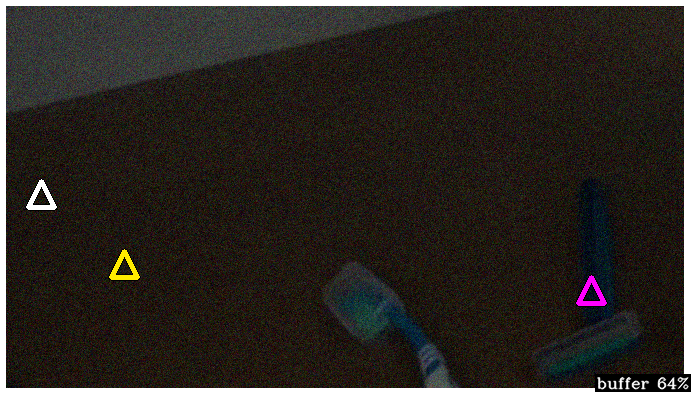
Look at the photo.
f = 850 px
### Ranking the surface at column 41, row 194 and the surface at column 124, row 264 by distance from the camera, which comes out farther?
surface at column 41, row 194

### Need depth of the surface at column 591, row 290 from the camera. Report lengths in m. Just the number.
0.341

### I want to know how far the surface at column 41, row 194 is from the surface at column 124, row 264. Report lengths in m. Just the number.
0.120

